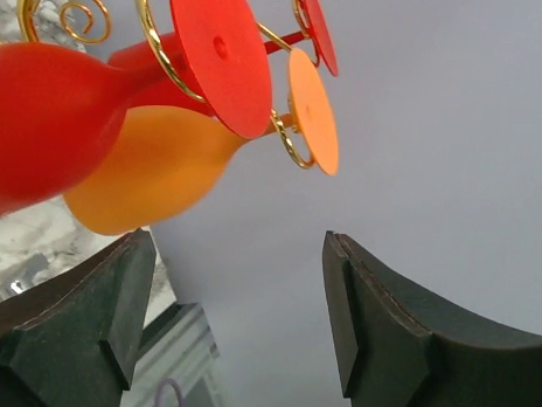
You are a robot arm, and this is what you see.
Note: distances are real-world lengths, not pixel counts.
Q1. From the spot at pixel <201, 377>, how far is the spot at pixel <363, 130>?
A1. 16.6 inches

Q2. Taking depth into account, what's the distance between the spot at pixel <241, 156> and the spot at pixel <229, 211>?
A2. 3.2 inches

Q3. Which one is deeper in the image, the spot at pixel <369, 13> or the spot at pixel <92, 292>?
A3. The spot at pixel <369, 13>

Q4. Are the camera and the spot at pixel <377, 52> more than 30 inches apart? (Y/N)
A4. N

